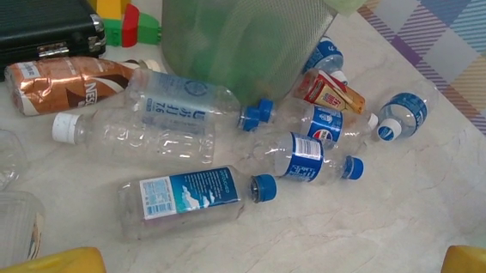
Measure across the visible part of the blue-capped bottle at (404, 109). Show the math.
Real span ≈ 6.3 cm
Edges: (392, 97), (421, 126)
Apparent span = √((421 − 392)² + (126 − 97)²) = 41 px
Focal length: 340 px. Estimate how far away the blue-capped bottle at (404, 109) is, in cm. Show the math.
Distance = focal length × real span ÷ apparent span = 340 × 6.3 ÷ 41 = 52.2 cm
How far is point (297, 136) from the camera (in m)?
0.413
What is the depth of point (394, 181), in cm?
49.8
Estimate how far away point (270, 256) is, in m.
0.371
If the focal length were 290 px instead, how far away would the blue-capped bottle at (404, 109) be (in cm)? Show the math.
Distance = focal length × real span ÷ apparent span = 290 × 6.3 ÷ 41 = 44.6 cm
